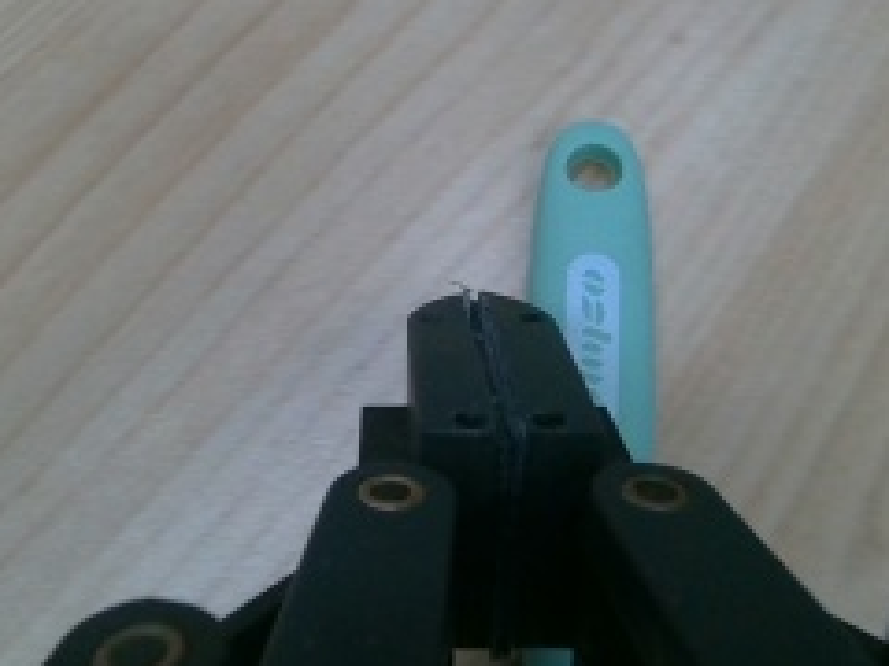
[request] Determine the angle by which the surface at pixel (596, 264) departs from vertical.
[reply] 88 degrees.
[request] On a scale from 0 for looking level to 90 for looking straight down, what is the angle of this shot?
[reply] 75 degrees.
